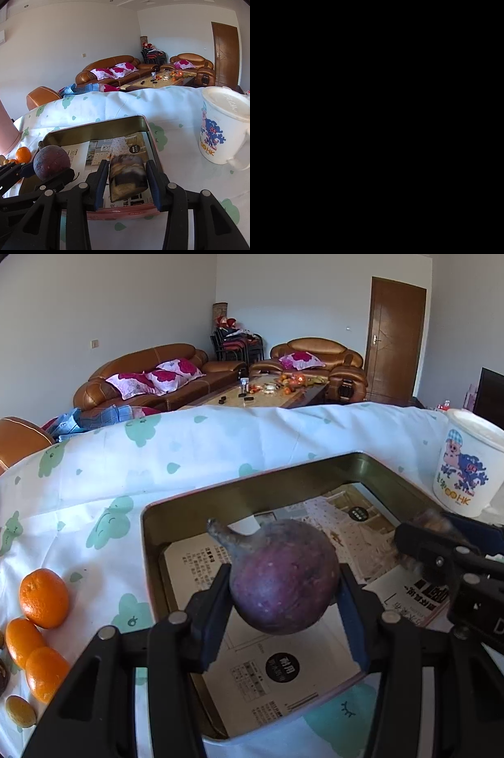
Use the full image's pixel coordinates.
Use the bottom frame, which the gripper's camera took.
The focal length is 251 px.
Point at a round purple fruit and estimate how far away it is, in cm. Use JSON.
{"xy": [285, 575], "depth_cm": 8.5}
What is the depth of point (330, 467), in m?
0.22
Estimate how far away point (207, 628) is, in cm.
7.2
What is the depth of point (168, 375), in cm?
212.2
